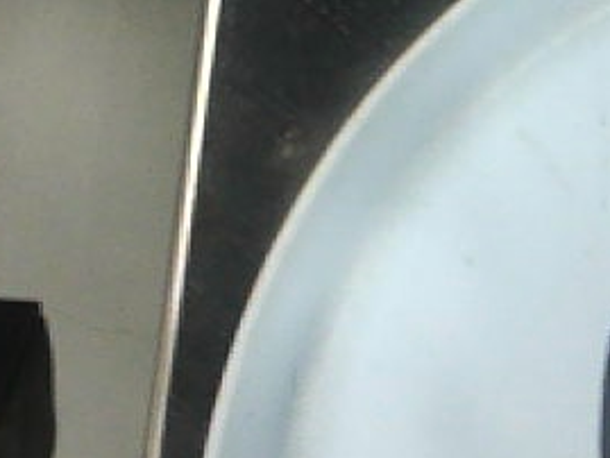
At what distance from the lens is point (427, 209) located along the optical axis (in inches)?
6.01

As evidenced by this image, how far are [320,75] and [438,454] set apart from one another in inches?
2.10

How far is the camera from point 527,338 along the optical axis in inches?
6.03

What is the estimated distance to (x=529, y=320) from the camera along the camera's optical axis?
0.153 metres

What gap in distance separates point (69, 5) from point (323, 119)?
2.853 ft

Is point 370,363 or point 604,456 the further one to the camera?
point 370,363

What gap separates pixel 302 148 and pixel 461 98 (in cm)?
2.3

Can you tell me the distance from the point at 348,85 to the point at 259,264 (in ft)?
0.091

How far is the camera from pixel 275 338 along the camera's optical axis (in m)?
0.143

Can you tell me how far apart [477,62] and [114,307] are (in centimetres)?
87.0

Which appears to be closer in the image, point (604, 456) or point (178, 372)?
point (604, 456)

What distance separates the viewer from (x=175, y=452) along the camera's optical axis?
0.518 feet

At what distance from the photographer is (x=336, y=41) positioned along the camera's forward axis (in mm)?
154

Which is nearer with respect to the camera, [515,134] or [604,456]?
[604,456]

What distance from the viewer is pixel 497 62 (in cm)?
14.8

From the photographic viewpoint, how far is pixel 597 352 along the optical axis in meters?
0.153

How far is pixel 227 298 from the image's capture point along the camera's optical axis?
0.156m

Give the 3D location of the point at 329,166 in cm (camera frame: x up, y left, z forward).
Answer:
(0.7, -0.3, 13.5)

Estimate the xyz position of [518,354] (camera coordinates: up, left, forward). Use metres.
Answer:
(-0.017, -0.029, 0.153)

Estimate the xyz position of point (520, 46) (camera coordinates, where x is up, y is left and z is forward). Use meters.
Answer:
(0.024, -0.029, 0.148)

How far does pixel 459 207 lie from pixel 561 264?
16mm
